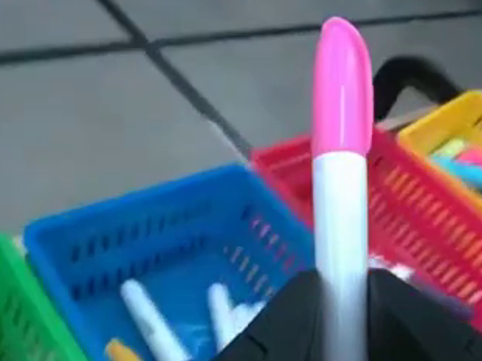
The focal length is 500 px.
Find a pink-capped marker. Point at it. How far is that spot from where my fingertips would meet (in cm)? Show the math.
Where the fingertips would meet: pixel (347, 295), depth ≈ 11.0 cm
Pink-capped marker: pixel (344, 76), depth ≈ 11.4 cm
Ahead = object depth − fingertip depth = 11.4 − 11.0 = 0.4 cm
Right of the fingertips ≈ 0.0 cm
Down from the fingertips ≈ -4.9 cm
Straight-line distance = √(ahead² + right² + down²) = √(0.4² + 0.0² + (-4.9)²) = 4.9 cm
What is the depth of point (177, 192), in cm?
23.3
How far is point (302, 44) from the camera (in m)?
2.448
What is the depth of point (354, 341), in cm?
9.9
